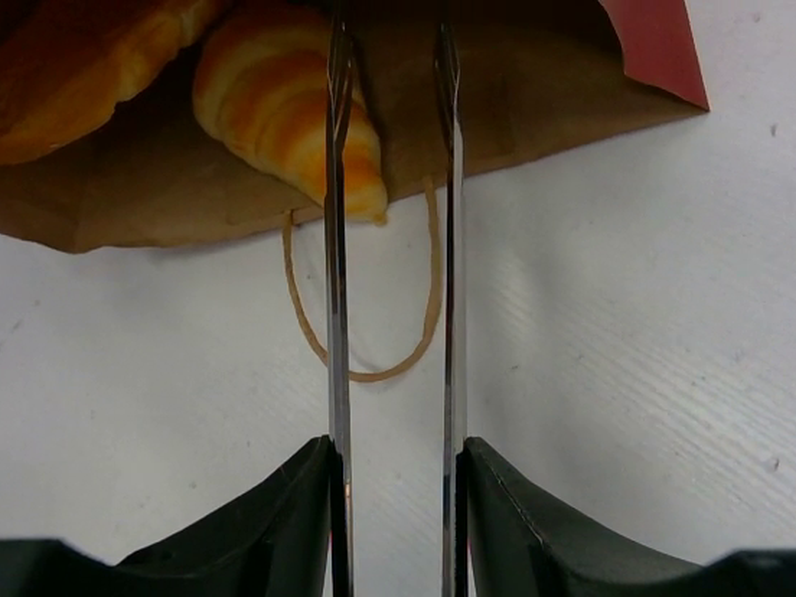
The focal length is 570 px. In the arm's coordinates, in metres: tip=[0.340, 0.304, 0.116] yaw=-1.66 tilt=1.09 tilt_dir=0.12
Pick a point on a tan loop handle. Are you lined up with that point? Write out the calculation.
Tan loop handle: at (434, 303)
Spot straight below the gripper: (489, 435)
Gap right in the image ≈ -0.024 m
Gap up in the image ≈ 0.061 m
Image right, in the arm's axes = (cos(yaw), sin(yaw)) = (cos(-1.66), sin(-1.66)) = (-0.089, -0.996)
Image up, in the arm's axes = (-sin(yaw), cos(yaw)) = (0.996, -0.089)
Move = gap right × image right + gap up × image up = -0.024 × (-0.089, -0.996) + 0.061 × (0.996, -0.089) = (0.063, 0.018) m
New position = tip + move = (0.340, 0.304) + (0.063, 0.018) = (0.403, 0.322) m
Distance to move = √(0.063² + 0.018²) = 0.066 m
Lined up (within 0.02 m)? 0.066 ≥ 0.02, so no
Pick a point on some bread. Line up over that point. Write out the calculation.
Bread: at (81, 56)
Spot straight below the gripper: (489, 435)
Gap right in the image ≈ -0.143 m
Gap up in the image ≈ 0.154 m
Image right, in the arm's axes = (cos(yaw), sin(yaw)) = (cos(-1.66), sin(-1.66)) = (-0.089, -0.996)
Image up, in the arm's axes = (-sin(yaw), cos(yaw)) = (0.996, -0.089)
Move = gap right × image right + gap up × image up = -0.143 × (-0.089, -0.996) + 0.154 × (0.996, -0.089) = (0.166, 0.129) m
New position = tip + move = (0.340, 0.304) + (0.166, 0.129) = (0.506, 0.433) m
Distance to move = √(0.166² + 0.129²) = 0.210 m
Lined up to begin with (within 0.02 m)? 0.210 ≥ 0.02, so no
